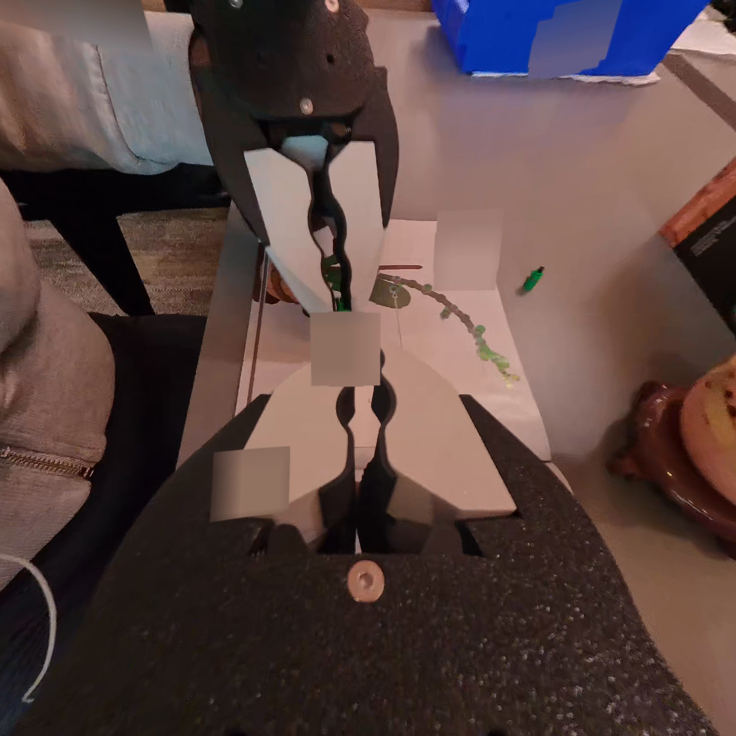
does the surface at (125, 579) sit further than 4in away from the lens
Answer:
no
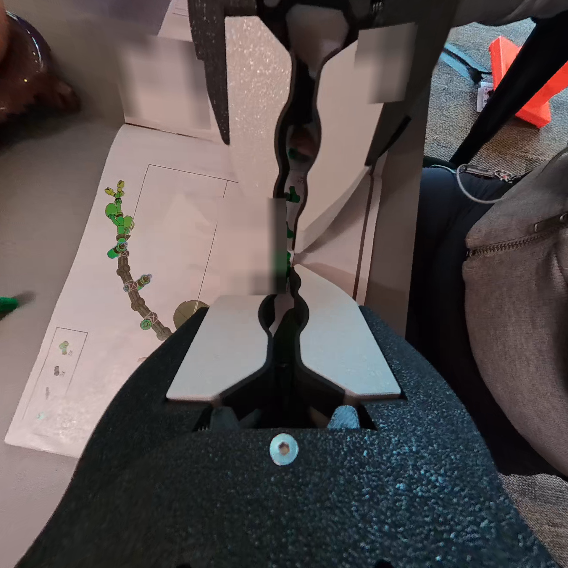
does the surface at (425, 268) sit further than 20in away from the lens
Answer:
no
